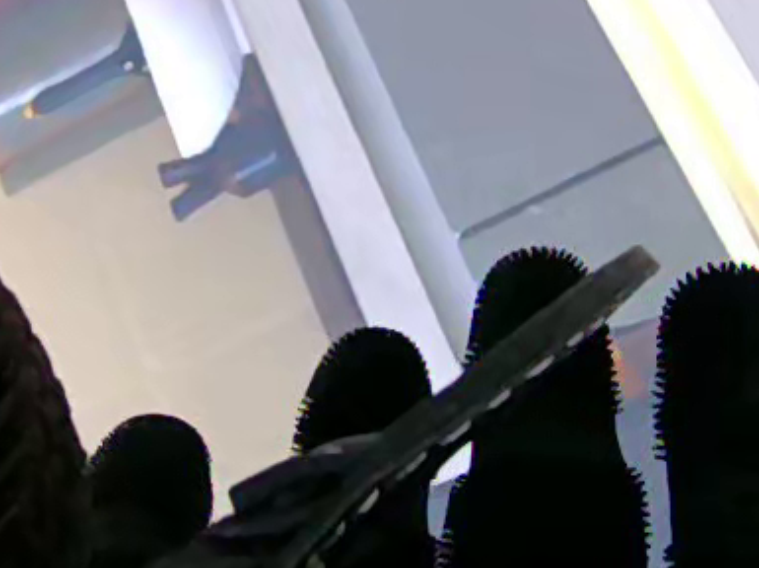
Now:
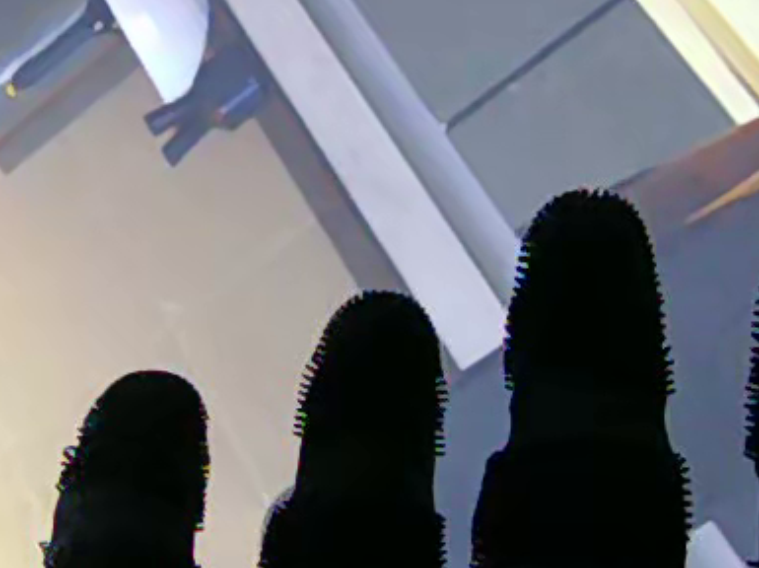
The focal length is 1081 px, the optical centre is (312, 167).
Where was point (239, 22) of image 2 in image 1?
[270, 91]
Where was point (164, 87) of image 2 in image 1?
[183, 141]
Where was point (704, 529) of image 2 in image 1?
out of view
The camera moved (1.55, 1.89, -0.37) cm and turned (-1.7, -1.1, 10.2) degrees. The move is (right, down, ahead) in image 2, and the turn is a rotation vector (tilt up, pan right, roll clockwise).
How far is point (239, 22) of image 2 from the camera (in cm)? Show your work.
Same point in image 1: (270, 91)
Lens distortion: small
Corrected for the turn = (270, 91) rotated by (1.7, 1.1, -10.2) degrees = (275, 66)
Parallax in y = 66 - 22 = 44 px
Pixels from centre = 66 - 167 = -101 px
Depth = (focal length * move down - pixels from centre * move ahead) / parallax = (1081 * 1.89 - (-101) * (-0.37)) / 44 = (2043.09 - 37.37) / 44 = 2005.72 / 44 = 45.6 cm
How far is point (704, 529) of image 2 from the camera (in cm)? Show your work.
Same point in image 1: out of view, so can't triangulate
Estimated depth ~ 36.4 cm
